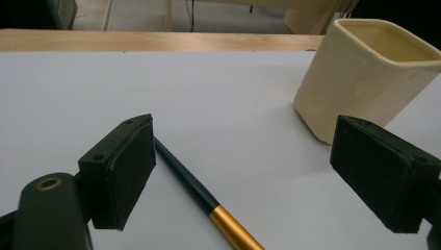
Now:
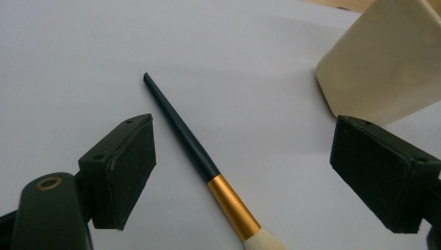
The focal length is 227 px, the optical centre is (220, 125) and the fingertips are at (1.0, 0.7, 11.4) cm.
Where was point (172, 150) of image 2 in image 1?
[175, 191]
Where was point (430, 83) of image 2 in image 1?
[383, 96]
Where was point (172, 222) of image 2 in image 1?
out of view
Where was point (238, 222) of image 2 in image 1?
[242, 247]
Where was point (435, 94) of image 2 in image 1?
[394, 103]
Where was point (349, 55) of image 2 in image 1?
[315, 85]
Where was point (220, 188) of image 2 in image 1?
[222, 218]
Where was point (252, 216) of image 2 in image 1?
[255, 240]
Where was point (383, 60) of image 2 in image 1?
[341, 84]
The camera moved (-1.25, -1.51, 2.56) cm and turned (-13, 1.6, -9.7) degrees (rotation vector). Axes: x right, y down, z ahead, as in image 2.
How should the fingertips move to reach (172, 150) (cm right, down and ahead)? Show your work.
Match in image 1: (175, 191)
Lens distortion: small
Without the rotation = (175, 191) rotated by (13, -1.6, 9.7) degrees = (164, 130)
Disparity in y = 130 − 150 = -20 px
Pixels from centre = 130 − 125 = 5 px
Depth = (focal length × move down − pixels from centre × move ahead) ÷ disparity = (227 × (-1.51) − 5 × 2.56) ÷ (-20) = (-342.77 − 12.8) ÷ (-20) = -355.57 ÷ (-20) = 17.8 cm
Right of the camera = (x − centre x) × depth ÷ focal length = (172 − 220) × 17.8 ÷ 227 = -3.8 cm
Down from the camera = (y − centre y) × depth ÷ focal length = (150 − 125) × 17.8 ÷ 227 = 2.0 cm
From the fingertips = (right, down, depth) − fingertips = (-3.8, 2.0, 17.8) − (1.0, 0.7, 11.4) = (-4.8, 1.3, 6.4) cm
Would the fingertips close on that exact spot? no
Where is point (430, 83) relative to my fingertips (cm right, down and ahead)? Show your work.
Match in image 1: (383, 96)
Lens distortion: small
Without the rotation = (383, 96) rotated by (13, -1.6, 9.7) degrees = (387, 71)
Disparity in x = 387 − 430 = -43 px
Pixels from centre = 387 − 220 = 167 px
Depth = (focal length × move right − pixels from centre × move ahead) ÷ disparity = (227 × (-1.25) − 167 × 2.56) ÷ (-43) = (-283.75 − 427.52) ÷ (-43) = -711.27 ÷ (-43) = 16.5 cm
Right of the camera = (x − centre x) × depth ÷ focal length = (430 − 220) × 16.5 ÷ 227 = 15.3 cm
Down from the camera = (y − centre y) × depth ÷ focal length = (83 − 125) × 16.5 ÷ 227 = -3.1 cm
From the fingertips = (right, down, depth) − fingertips = (15.3, -3.1, 16.5) − (1.0, 0.7, 11.4) = (14.3, -3.8, 5.1) cm
Would the fingertips close on that exact spot? no
